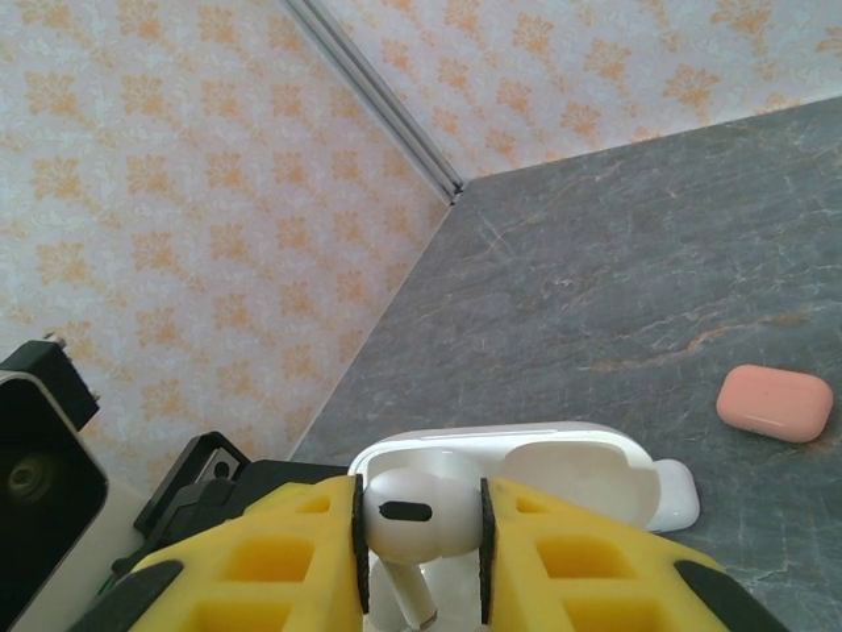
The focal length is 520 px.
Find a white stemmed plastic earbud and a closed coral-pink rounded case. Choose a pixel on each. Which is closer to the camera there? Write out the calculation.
White stemmed plastic earbud: pixel (419, 511), depth ≈ 8.1 cm
Closed coral-pink rounded case: pixel (776, 402), depth ≈ 31.6 cm
Comparison: 8.1 < 31.6
Closer: white stemmed plastic earbud
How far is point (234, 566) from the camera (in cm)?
6.6
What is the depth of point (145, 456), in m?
0.65
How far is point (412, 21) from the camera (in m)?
0.69
